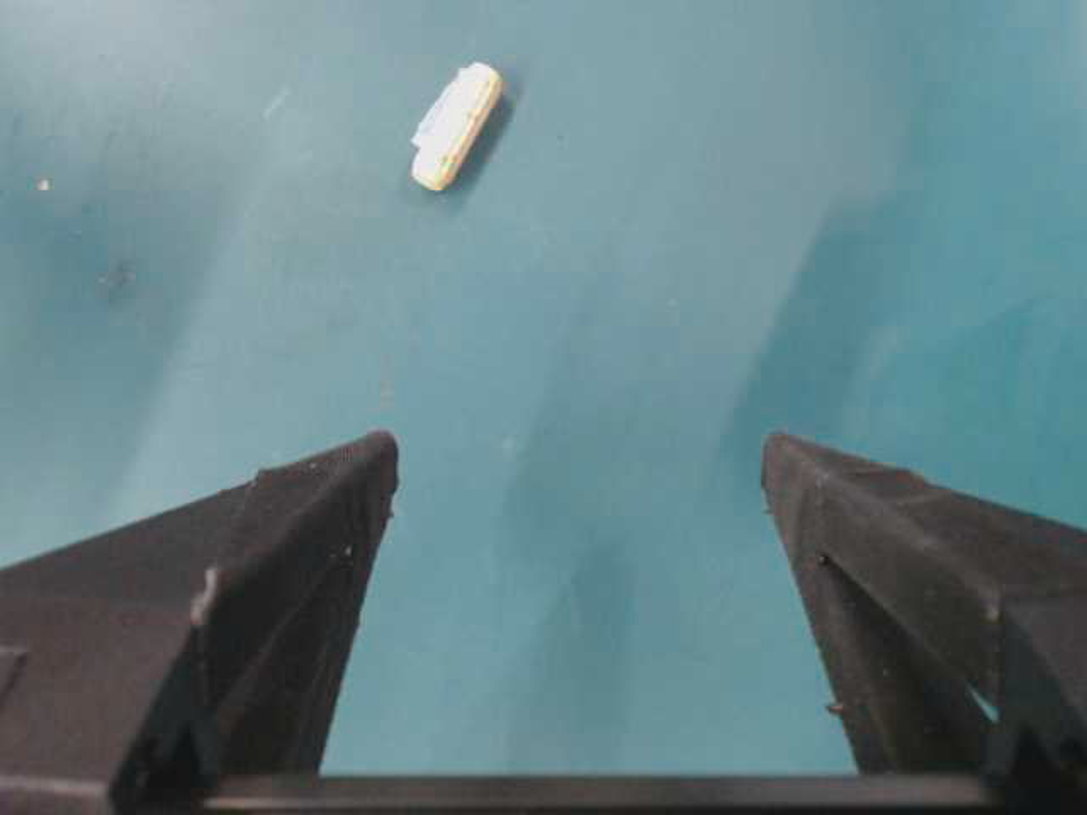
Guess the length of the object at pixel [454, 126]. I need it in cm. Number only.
2.5
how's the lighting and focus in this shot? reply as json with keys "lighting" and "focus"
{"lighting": "bright enough, with soft shadows and some glare on the surface", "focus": "a bit soft and grainy"}
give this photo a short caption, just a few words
gripper over a blue-green surface
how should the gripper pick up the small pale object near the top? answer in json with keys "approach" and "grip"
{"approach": "move forward over it and turn so the jaws line up with its long sides", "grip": "close gently across its narrow width near the middle"}
